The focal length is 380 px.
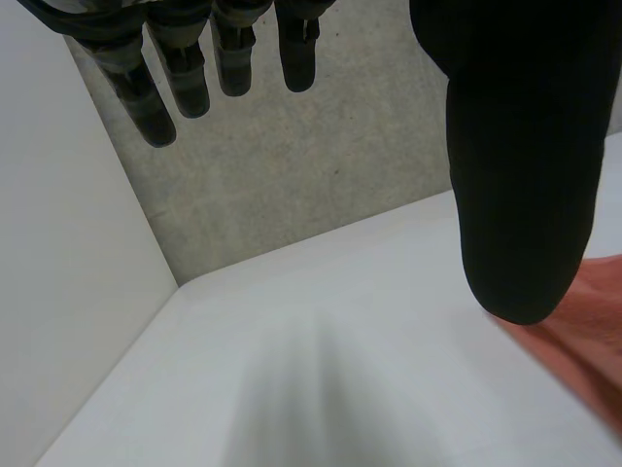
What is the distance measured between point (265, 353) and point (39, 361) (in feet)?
0.729

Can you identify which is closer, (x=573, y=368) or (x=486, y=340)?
(x=573, y=368)

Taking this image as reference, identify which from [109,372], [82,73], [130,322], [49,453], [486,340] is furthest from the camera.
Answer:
[82,73]

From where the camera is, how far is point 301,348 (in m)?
0.349

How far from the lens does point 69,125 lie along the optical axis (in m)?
0.550

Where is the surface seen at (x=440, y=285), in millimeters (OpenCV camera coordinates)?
(126, 48, 374)

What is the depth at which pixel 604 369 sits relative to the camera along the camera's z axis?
21.0cm

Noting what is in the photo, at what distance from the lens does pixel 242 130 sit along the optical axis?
671 millimetres

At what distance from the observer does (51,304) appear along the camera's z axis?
16.04 inches

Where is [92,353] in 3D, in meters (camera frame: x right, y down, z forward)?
(-0.256, 0.136, 0.442)

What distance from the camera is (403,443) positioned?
21.2 cm

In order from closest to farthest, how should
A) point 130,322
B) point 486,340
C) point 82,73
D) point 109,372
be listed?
1. point 486,340
2. point 109,372
3. point 130,322
4. point 82,73

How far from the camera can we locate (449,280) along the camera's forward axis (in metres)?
0.377

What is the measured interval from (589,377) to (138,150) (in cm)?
69.6

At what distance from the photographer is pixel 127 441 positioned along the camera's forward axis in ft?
1.010

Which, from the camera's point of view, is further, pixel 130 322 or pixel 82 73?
pixel 82 73

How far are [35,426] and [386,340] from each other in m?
0.323

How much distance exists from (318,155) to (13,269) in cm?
47.2

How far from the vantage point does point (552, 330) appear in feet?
0.831

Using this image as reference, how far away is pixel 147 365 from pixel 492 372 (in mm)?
364

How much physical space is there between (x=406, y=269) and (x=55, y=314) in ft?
1.274

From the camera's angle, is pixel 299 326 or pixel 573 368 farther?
pixel 299 326

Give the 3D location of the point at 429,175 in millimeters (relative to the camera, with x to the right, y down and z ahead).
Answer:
(215, -112, 700)
